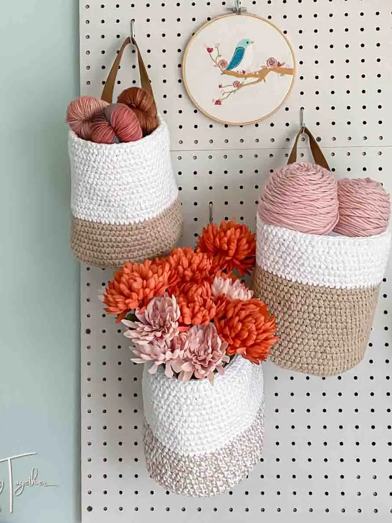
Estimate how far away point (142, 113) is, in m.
0.752
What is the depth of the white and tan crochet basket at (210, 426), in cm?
72.1
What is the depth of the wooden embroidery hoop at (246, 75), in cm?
86.0
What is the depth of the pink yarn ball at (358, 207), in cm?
72.3
